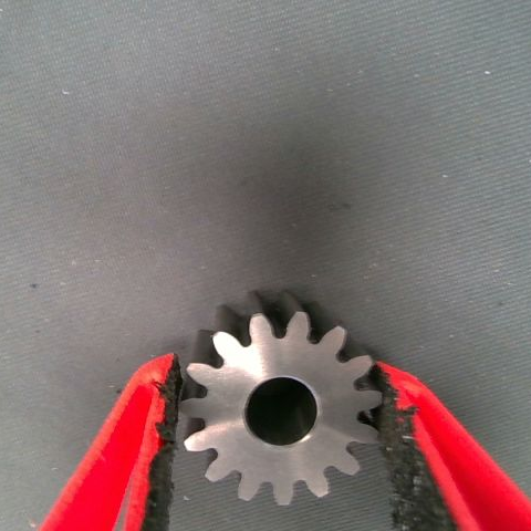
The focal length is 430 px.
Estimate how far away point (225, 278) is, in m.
0.11
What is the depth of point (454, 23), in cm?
10.2
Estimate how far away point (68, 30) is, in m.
0.10
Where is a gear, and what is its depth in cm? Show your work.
Pixel: (279, 409)
Edges: (186, 413), (379, 402)
Apparent span = sqrt((379 - 186)^2 + (413 - 402)^2) = 193 px
Physical span ≈ 3.9 cm
Distance from the camera = focal length * physical span / apparent span = 430 * 3.9 / 193 = 8.7 cm
